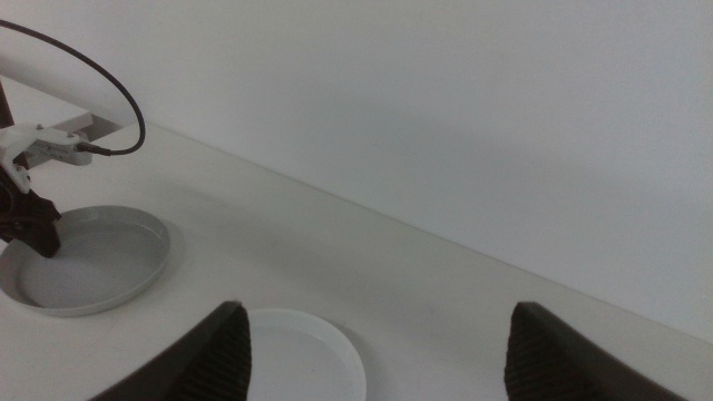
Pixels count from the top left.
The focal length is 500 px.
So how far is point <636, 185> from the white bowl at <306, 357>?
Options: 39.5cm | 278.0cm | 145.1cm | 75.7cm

39.5cm

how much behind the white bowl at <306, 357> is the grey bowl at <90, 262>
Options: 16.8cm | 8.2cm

8.2cm

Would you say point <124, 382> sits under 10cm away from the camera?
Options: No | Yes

Yes

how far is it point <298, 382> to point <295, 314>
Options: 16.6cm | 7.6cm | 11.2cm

7.6cm

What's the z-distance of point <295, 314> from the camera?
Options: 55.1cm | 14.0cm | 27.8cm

55.1cm

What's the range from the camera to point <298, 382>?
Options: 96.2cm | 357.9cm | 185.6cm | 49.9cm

49.9cm

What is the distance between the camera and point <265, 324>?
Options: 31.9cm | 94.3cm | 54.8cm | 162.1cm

54.8cm

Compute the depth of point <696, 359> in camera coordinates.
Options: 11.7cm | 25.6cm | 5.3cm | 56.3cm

56.3cm

